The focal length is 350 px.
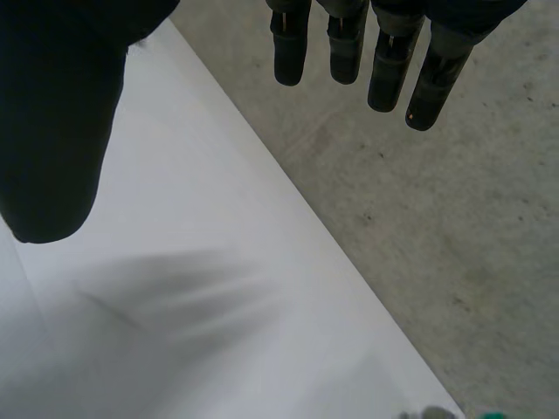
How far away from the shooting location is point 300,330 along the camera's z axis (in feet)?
1.130

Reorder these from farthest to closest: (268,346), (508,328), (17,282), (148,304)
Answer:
(508,328), (268,346), (148,304), (17,282)

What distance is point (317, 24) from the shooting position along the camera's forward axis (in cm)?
70.3

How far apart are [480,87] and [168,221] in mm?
550

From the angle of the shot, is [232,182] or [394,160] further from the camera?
[394,160]

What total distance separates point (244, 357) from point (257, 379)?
0.060ft

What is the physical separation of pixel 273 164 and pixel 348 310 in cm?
33.7

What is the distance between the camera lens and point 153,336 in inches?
8.39

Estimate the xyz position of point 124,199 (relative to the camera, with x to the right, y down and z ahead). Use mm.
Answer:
(-123, -6, 279)

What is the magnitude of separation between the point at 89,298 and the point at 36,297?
1.09 inches

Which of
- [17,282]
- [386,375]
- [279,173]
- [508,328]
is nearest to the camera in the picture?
[17,282]

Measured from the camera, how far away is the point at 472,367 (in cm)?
55.6

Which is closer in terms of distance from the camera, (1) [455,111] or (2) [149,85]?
(2) [149,85]

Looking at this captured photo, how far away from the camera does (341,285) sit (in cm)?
52.0

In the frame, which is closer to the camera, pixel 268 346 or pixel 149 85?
pixel 268 346

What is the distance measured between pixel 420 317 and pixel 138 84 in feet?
1.889

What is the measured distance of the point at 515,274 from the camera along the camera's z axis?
0.534 m

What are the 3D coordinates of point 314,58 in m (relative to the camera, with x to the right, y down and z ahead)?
(0.077, -0.304, 0.705)

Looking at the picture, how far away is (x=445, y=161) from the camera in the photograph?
586mm

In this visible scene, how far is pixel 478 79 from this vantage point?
568 millimetres

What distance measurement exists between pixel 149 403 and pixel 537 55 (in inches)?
26.86

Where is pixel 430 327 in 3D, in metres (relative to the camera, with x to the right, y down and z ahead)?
(0.264, 0.208, 0.588)

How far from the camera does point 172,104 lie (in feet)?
1.604
